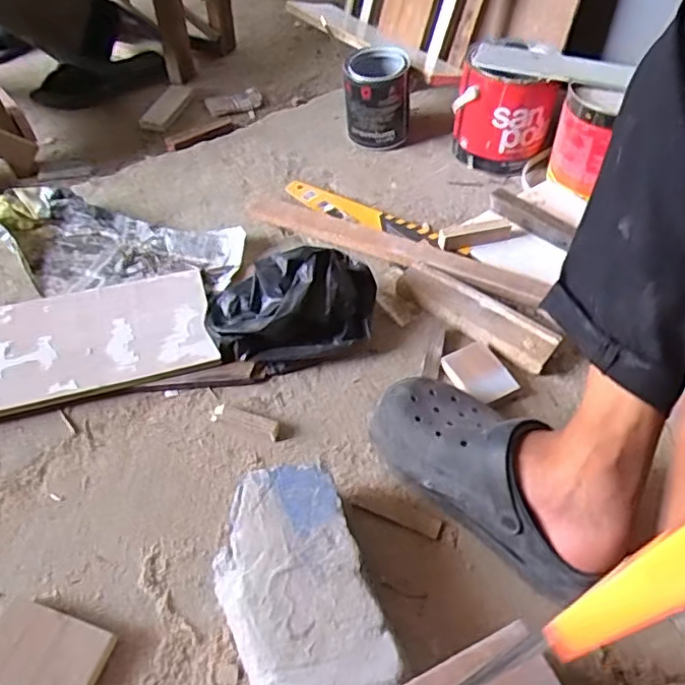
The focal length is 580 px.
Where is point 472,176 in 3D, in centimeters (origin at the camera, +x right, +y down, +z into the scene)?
(21.5, -27.5, 96.6)

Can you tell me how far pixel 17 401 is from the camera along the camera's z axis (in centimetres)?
62.5

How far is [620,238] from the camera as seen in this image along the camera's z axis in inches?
20.13

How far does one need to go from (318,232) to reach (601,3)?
0.617 m

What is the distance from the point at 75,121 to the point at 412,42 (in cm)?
69.3

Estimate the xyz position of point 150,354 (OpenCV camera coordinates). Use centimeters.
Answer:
(-22.2, 1.4, 67.5)

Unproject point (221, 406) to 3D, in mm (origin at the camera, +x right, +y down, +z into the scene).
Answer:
(-134, 70, 645)

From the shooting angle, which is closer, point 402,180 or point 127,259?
point 127,259

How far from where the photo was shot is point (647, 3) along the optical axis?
0.955 metres

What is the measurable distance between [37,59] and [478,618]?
127.7 centimetres

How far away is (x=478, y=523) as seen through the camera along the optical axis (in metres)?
0.546

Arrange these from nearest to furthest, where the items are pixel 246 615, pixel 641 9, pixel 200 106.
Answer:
pixel 246 615
pixel 641 9
pixel 200 106

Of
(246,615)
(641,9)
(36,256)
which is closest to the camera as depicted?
(246,615)

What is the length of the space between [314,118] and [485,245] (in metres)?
0.463

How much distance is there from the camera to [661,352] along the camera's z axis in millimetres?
467

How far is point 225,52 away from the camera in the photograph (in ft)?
4.344

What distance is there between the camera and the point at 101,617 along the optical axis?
0.514 metres

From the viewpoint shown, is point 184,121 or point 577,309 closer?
point 577,309

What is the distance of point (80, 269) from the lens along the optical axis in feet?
2.599

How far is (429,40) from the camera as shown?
43.69 inches

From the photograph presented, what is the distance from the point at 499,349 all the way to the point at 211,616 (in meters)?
0.431

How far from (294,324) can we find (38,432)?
30.1 centimetres

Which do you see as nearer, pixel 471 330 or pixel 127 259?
pixel 471 330
